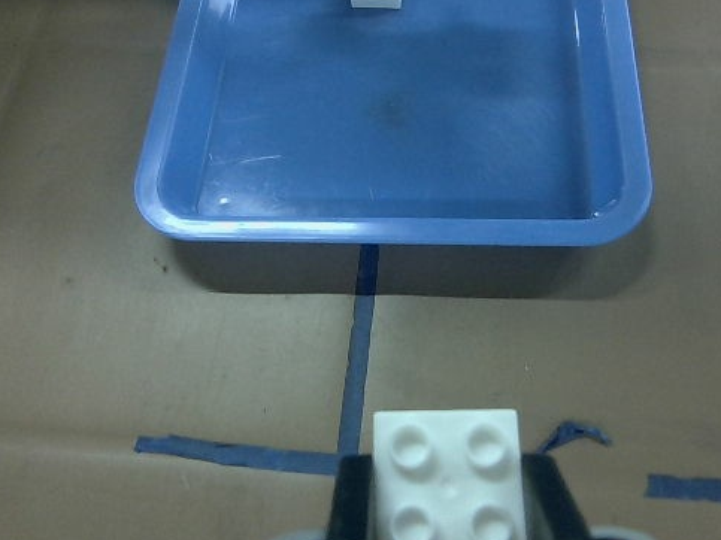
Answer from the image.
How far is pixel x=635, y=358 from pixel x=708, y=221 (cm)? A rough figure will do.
about 9 cm
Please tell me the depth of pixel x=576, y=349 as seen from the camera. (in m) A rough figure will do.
about 0.33 m
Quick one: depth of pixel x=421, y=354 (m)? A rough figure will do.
about 0.34 m
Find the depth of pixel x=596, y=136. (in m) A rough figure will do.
about 0.37 m
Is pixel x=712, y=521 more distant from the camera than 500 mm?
no
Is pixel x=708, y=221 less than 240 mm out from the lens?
no
